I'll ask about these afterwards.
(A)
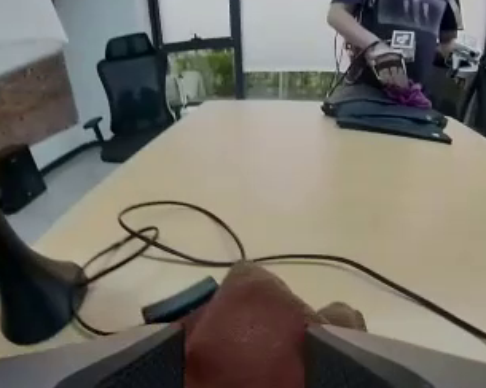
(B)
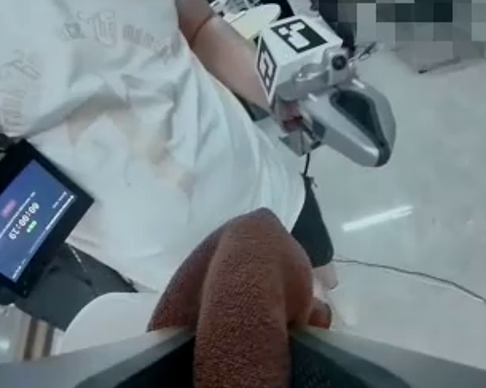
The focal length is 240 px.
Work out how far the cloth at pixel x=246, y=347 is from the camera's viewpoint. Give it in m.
0.08 m.
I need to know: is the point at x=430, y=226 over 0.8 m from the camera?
Yep.
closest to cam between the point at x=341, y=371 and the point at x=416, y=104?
The point at x=341, y=371.
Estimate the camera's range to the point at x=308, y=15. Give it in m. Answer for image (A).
1.94 m.
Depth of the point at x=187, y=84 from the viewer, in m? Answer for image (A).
2.61 m.
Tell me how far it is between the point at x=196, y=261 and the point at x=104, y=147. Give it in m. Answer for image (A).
1.61 m.
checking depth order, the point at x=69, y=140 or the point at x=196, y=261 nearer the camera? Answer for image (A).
The point at x=196, y=261.
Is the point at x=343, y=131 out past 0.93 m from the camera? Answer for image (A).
Nope.
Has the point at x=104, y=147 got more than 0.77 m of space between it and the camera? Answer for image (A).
Yep.
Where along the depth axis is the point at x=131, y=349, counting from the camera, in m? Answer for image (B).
0.07 m.
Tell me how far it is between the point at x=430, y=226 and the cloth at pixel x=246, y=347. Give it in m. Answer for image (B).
1.31 m.
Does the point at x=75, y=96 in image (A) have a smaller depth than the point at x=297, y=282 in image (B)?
Nope.
